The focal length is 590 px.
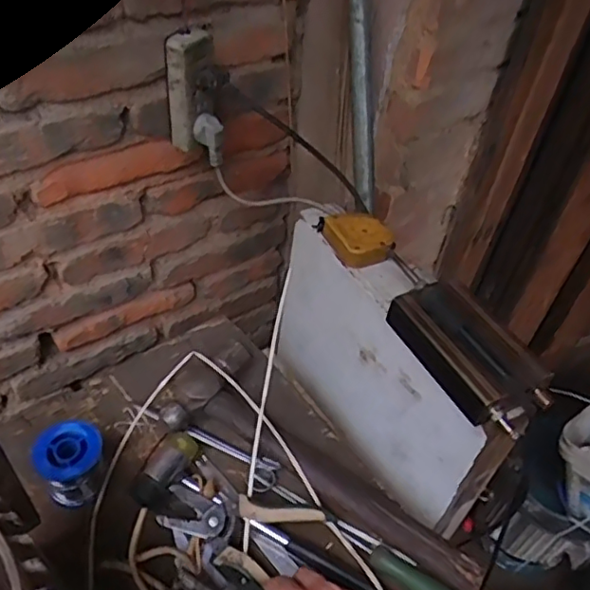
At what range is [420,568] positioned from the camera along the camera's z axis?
21.18 inches

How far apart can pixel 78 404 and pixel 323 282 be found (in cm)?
31.8

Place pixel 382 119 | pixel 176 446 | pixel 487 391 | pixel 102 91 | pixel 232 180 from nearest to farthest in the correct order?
pixel 487 391, pixel 176 446, pixel 102 91, pixel 382 119, pixel 232 180

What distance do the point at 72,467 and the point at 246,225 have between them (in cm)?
49.5

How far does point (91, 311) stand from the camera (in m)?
0.882

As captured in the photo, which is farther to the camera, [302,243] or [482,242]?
[482,242]

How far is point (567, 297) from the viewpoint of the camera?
1005 millimetres

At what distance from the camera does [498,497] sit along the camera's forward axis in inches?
47.58

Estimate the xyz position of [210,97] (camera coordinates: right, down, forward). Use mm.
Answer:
(-97, -225, 678)

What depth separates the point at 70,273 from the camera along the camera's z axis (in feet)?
2.686

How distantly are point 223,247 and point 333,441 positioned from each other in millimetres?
420

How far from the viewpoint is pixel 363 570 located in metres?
0.533

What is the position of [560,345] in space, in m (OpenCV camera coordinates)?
(0.454, 0.087, 1.018)

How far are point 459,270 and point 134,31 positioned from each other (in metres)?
0.603

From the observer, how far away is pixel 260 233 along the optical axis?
983 mm

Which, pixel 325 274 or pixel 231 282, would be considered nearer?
pixel 325 274

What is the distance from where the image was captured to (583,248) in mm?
947

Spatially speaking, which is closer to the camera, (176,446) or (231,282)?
(176,446)

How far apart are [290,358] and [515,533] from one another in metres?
0.709

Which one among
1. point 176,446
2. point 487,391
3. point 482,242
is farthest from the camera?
point 482,242

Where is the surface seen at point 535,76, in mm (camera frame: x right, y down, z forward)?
(327, -297, 808)

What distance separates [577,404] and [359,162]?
593 mm

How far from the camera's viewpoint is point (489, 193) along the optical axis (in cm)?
91.2
